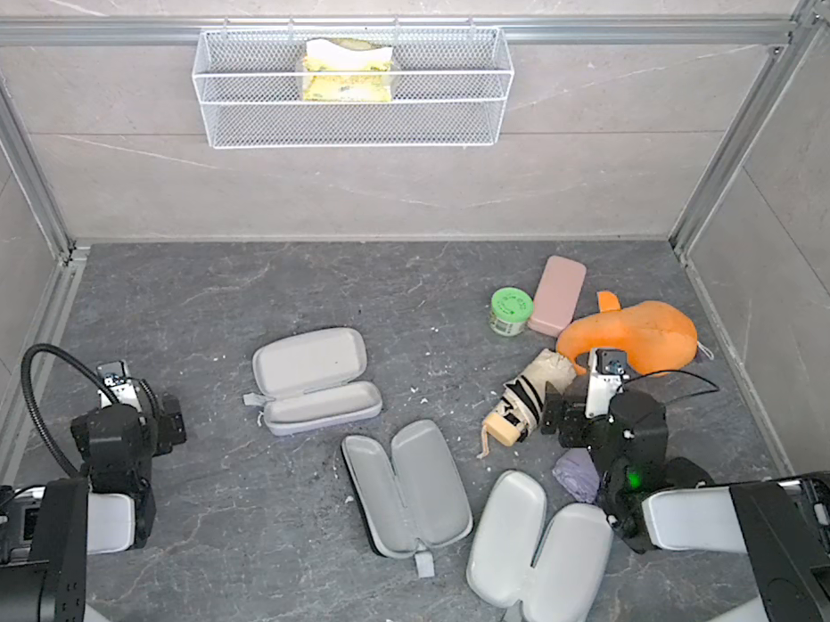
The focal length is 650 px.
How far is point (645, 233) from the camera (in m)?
1.261
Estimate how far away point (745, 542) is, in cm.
50.8
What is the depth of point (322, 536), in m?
0.883
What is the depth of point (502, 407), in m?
0.967
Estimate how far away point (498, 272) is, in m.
1.187
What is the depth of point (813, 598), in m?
0.446
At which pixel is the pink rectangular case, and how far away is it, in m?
(561, 288), 1.128 m
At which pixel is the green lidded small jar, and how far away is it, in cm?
(511, 307), 107.2 cm
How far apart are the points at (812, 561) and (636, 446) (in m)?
0.252
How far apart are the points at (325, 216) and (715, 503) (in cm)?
81.9
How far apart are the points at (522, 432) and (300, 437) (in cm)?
32.8
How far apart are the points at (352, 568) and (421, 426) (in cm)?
21.9
